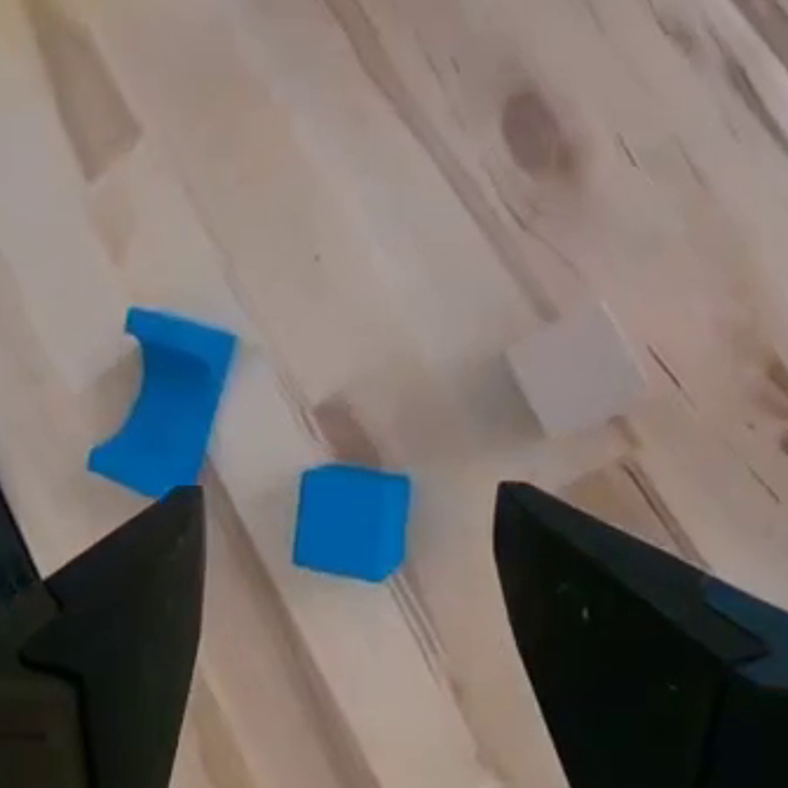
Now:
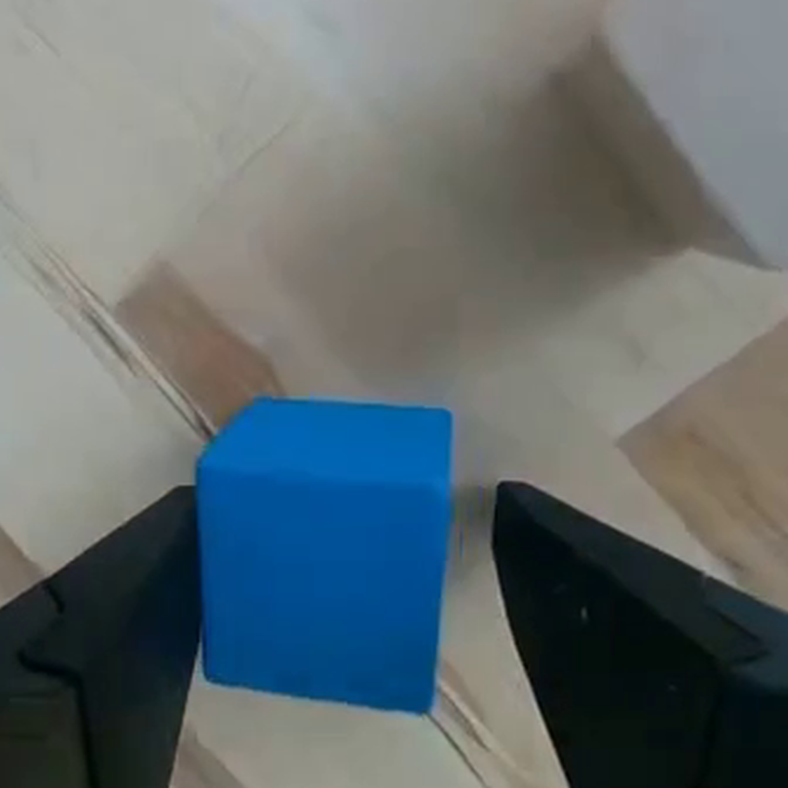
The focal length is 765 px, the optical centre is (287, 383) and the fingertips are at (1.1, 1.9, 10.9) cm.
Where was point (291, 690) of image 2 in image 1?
[327, 569]
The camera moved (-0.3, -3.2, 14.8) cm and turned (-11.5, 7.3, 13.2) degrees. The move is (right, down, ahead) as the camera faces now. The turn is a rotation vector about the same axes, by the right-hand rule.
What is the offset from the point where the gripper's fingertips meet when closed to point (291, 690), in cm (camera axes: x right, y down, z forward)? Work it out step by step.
Match in image 1: (327, 569)
Lens distortion: small
With the camera's turn undone = (327, 569) rotated by (11.5, -7.3, -13.2) degrees = (253, 410)
Disparity in y = 410 - 690 = -280 px
Pixels from centre = 410 - 383 = 27 px
Depth = (focal length * move down - pixels from centre * move ahead) / disparity = (765 * (-3.2) - 27 * 14.8) / (-280) = (-2448 - 399.6) / (-280) = -2847.6 / (-280) = 10.2 cm
Right of the camera = (x - centre x) * depth / focal length = (291 - 287) * 10.2 / 765 = 0.1 cm
Down from the camera = (y - centre y) * depth / focal length = (690 - 383) * 10.2 / 765 = 4.1 cm
Offset = (right, down, depth) - fingertips = (0.1, 4.1, 10.2) - (1.1, 1.9, 10.9) = (-1.0, 2.2, -0.7) cm
Between the fingers? no
